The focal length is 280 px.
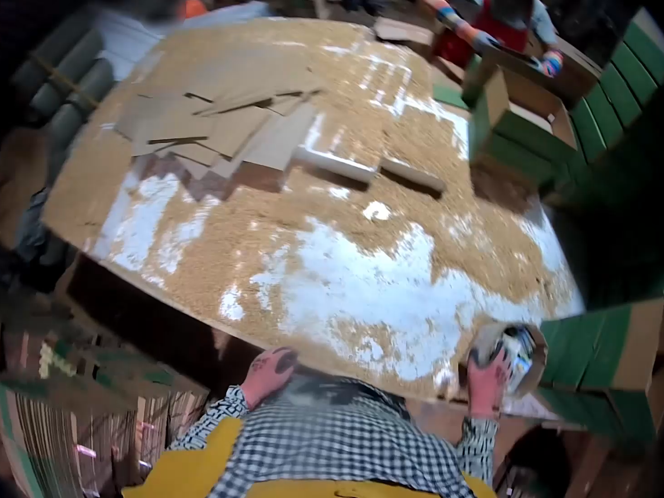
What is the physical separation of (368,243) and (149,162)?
0.737 metres

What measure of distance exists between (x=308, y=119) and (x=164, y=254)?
55.1 centimetres

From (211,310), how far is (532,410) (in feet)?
3.081

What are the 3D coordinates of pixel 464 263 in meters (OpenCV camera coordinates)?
(0.348, 0.033, 0.669)

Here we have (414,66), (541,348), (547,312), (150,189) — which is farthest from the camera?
(414,66)

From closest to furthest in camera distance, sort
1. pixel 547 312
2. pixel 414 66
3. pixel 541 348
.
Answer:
pixel 541 348, pixel 547 312, pixel 414 66

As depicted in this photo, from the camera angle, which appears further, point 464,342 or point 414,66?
point 414,66

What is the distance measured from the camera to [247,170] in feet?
2.412

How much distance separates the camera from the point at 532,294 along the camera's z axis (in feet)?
2.092

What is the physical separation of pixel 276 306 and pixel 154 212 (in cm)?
47.9

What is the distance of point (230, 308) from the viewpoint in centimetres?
63.8

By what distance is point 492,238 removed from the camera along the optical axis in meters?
0.685

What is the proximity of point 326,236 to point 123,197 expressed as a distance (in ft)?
2.133

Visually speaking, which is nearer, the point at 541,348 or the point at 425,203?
the point at 541,348

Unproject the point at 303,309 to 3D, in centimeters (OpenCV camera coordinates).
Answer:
(-6.7, 14.3, 63.7)

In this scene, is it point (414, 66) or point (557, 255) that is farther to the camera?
point (414, 66)

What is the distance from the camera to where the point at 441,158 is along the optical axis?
0.681m

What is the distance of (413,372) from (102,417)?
2.912 ft

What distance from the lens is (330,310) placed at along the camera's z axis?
2.100ft

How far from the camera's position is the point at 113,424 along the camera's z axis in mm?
505

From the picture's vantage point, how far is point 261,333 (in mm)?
621

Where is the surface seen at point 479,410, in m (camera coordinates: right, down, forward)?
(0.271, 0.280, 0.380)

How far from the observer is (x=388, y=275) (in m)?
0.664
